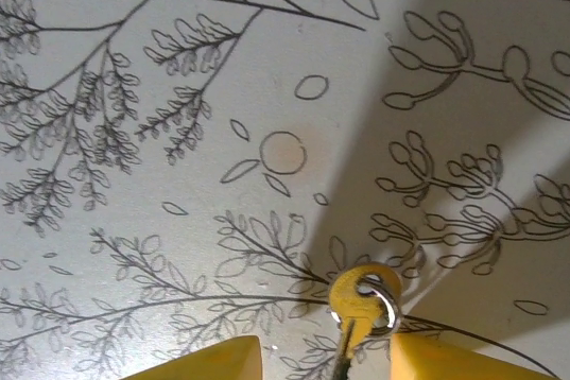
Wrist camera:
depth of the brass key near column 358, row 314 ... 9 cm.
Wrist-cam up/down from the gripper's centerline toward the brass key near column 358, row 314 ... Up.
